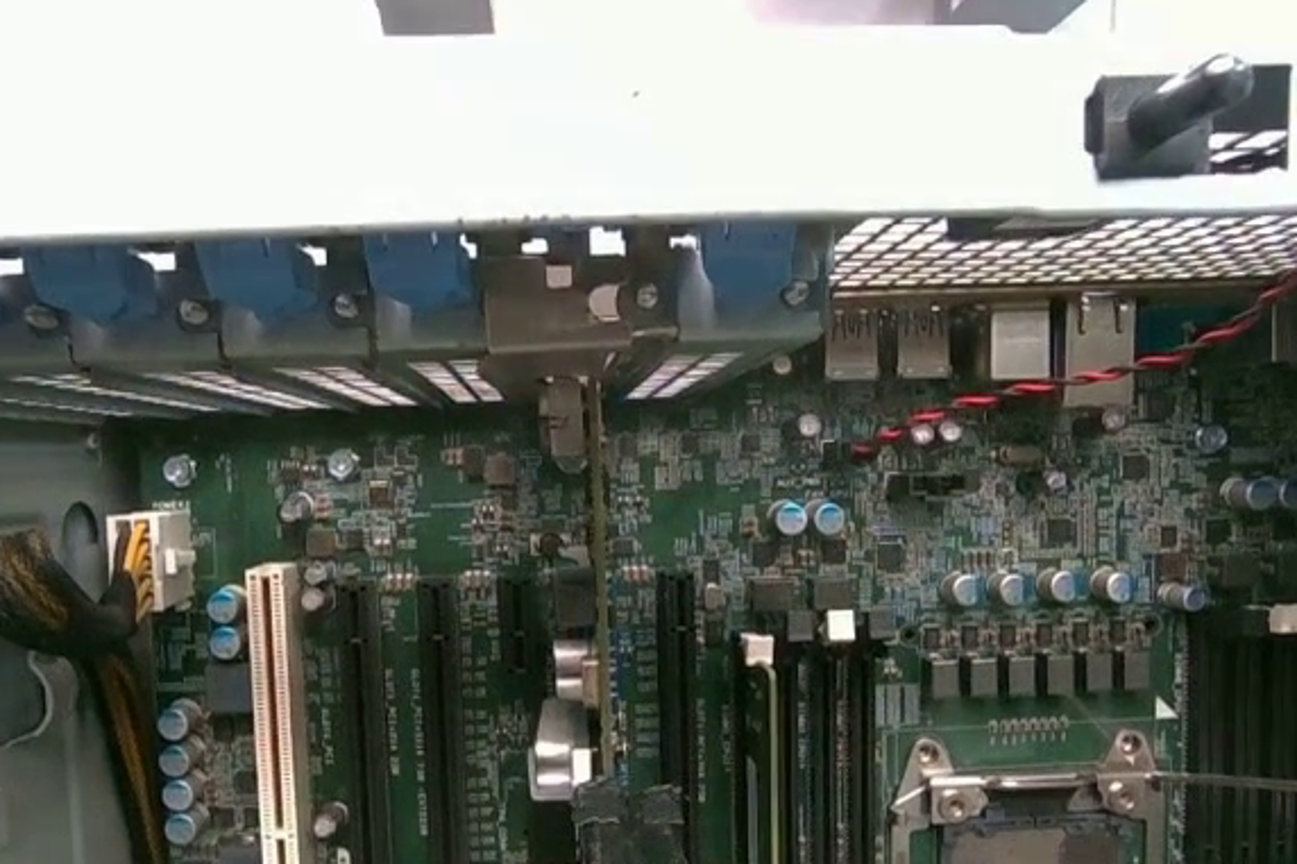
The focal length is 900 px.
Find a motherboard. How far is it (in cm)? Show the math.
Pixel: (889, 663)
Opposite edges: (155, 620), (1189, 655)
Span in pixels = √((1189 - 155)² + (655 - 620)²) = 1035 px
Physical span ≈ 27.4 cm
Depth = focal length × physical span / span in pixels = 900 × 27.4 / 1035 = 23.8 cm
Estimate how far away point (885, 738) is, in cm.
23.6
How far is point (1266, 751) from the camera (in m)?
0.238
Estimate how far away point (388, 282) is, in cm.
10.9
